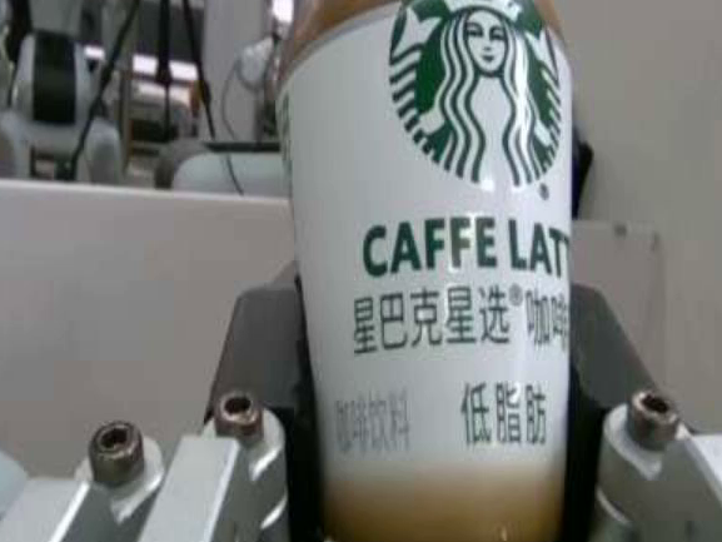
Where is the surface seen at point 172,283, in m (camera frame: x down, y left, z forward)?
(0.014, 0.306, 0.986)

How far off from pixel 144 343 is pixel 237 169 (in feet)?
1.569

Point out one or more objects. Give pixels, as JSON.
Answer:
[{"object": "bottle", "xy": [436, 254]}]

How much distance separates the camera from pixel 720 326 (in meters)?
1.509

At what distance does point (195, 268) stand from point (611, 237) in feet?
3.364

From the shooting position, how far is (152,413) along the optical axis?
100.8 centimetres

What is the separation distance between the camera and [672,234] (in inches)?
63.91

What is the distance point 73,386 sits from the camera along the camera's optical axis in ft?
3.077

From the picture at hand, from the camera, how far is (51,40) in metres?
2.690

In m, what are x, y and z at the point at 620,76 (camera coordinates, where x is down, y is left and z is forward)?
(-0.418, -0.742, 1.775)

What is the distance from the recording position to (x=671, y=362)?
1.611 metres

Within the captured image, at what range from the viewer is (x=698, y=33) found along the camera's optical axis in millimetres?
1573

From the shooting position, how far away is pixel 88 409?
956 mm

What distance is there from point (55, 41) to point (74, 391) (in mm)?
2162

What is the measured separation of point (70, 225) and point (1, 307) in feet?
0.419
